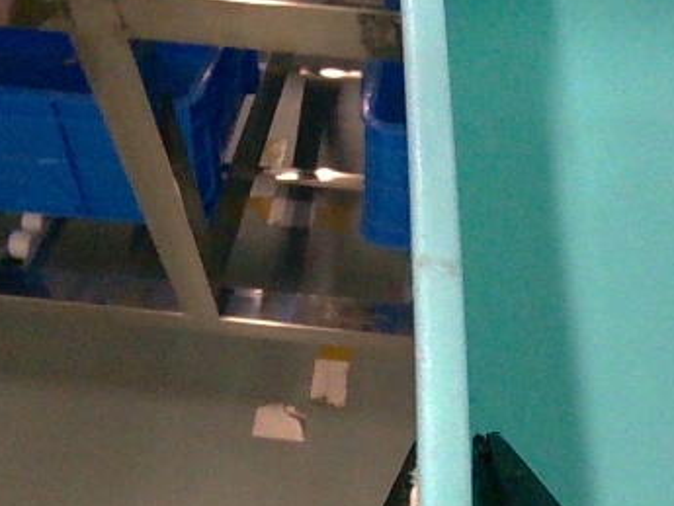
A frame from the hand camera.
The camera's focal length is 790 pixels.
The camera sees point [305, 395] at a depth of 1036 millimetres.
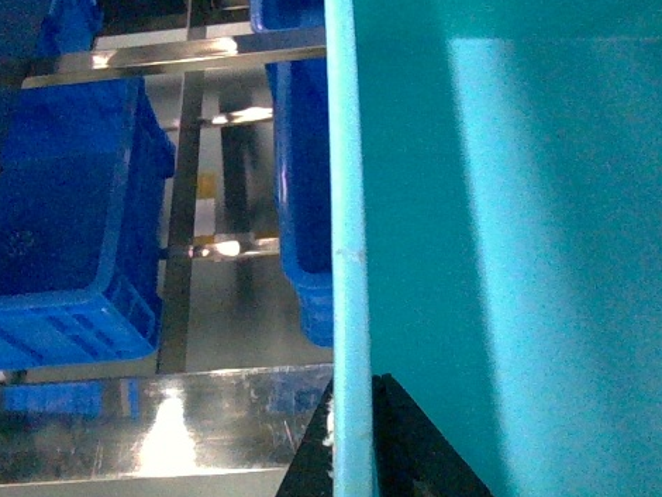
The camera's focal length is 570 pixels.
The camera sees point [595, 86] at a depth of 195 millimetres.
